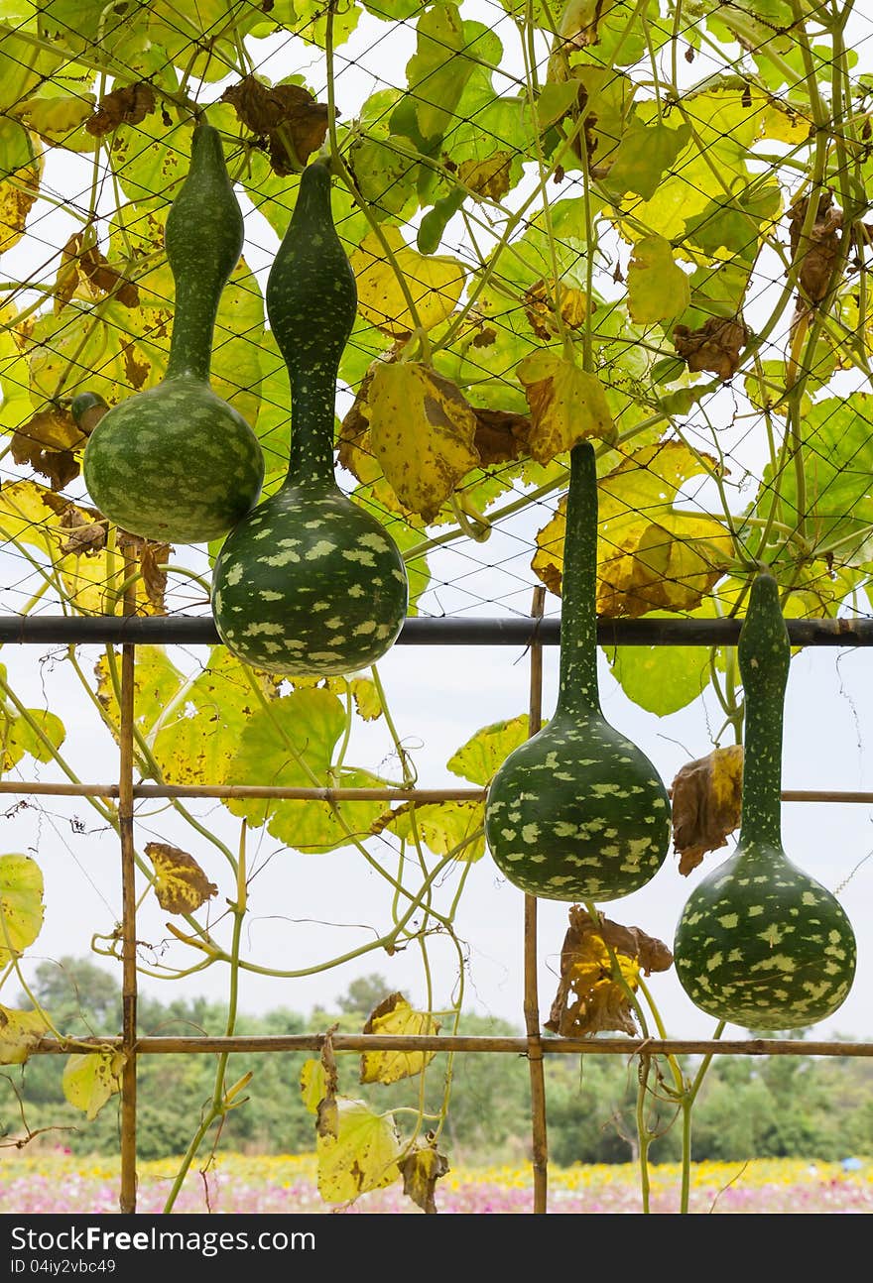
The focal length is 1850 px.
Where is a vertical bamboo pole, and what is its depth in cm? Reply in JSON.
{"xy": [129, 912], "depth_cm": 158.0}
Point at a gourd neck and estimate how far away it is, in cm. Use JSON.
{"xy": [312, 325], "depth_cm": 116.0}
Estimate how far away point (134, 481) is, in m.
1.110
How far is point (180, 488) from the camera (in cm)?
111.0
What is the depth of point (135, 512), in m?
1.122
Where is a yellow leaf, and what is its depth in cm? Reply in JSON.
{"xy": [645, 536], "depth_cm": 146.1}
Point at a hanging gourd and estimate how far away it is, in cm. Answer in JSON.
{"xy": [309, 524], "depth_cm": 113.9}
